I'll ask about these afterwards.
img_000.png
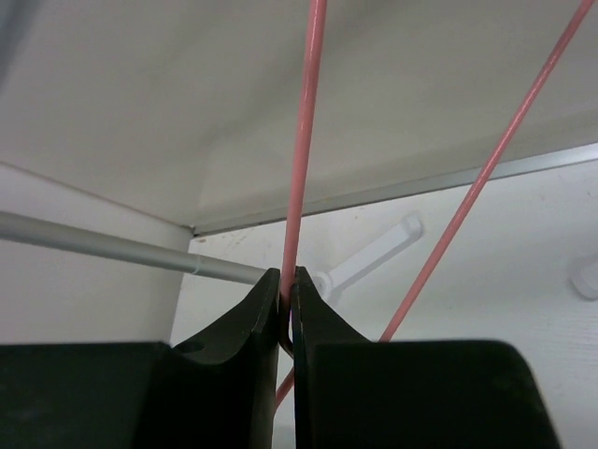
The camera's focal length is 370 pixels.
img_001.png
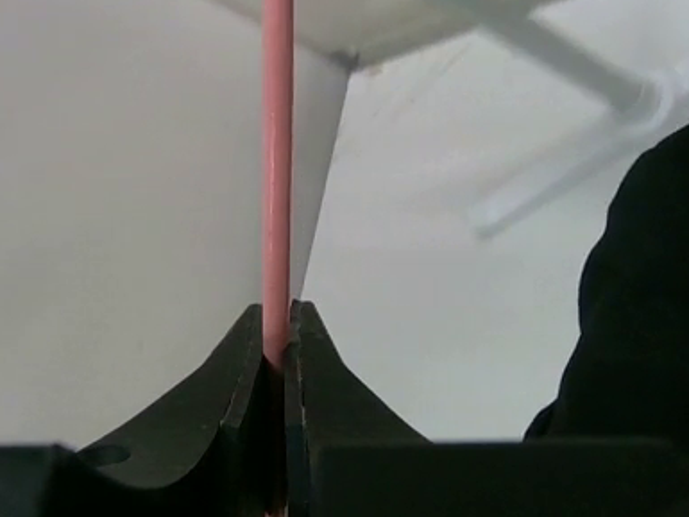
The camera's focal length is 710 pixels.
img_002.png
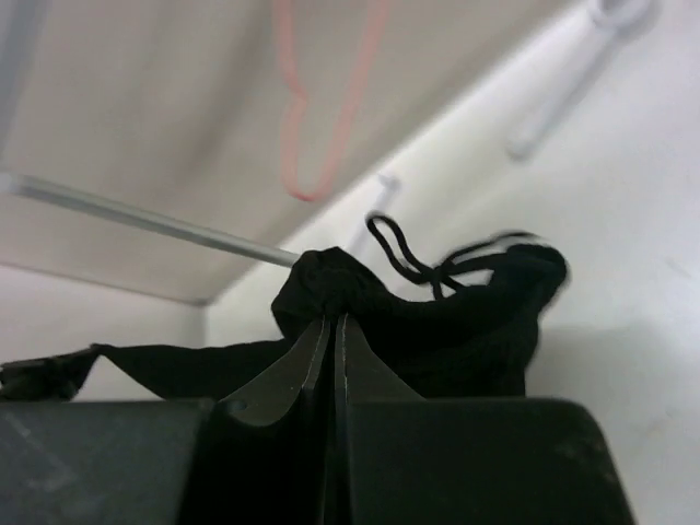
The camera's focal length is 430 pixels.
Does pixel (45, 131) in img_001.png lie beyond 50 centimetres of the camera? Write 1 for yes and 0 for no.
1

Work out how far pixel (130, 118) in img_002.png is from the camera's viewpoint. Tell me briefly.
Pixel (130, 118) in img_002.png sits about 60.1 centimetres away.

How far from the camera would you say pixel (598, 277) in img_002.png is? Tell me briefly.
That's 44.3 centimetres.

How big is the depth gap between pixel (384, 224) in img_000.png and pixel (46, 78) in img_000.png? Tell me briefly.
About 12.6 centimetres further away.

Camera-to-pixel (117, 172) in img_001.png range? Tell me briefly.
83.3 centimetres or so.

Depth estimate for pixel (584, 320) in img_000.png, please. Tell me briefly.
About 36.9 centimetres from the camera.

